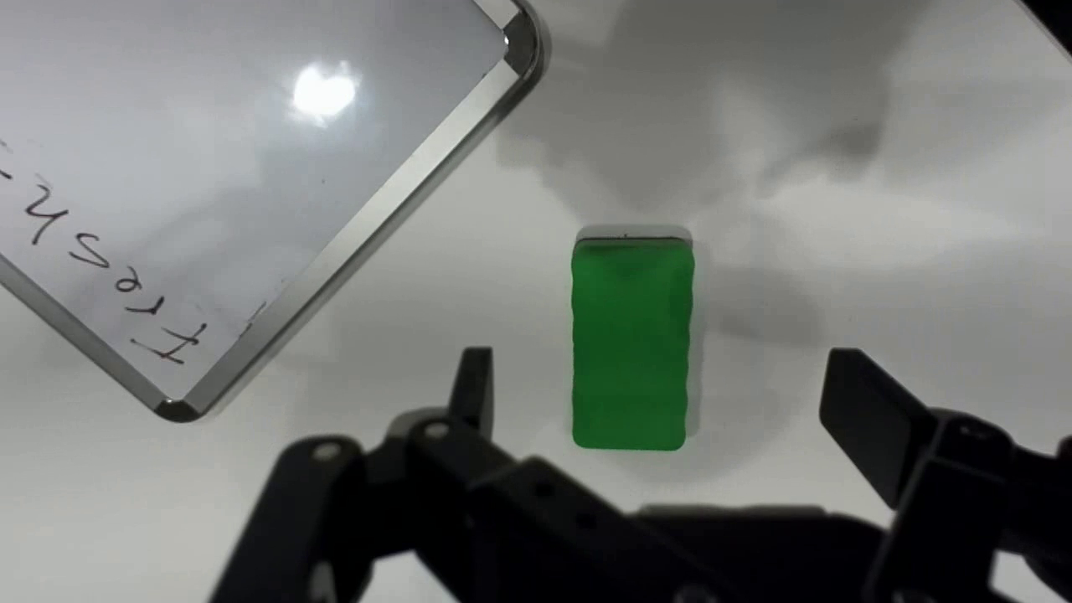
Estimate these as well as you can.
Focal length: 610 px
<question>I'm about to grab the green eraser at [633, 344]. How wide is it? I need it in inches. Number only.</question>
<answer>2.1</answer>
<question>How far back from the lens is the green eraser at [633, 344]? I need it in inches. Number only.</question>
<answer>11.2</answer>
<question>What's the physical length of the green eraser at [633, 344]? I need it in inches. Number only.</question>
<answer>4.3</answer>
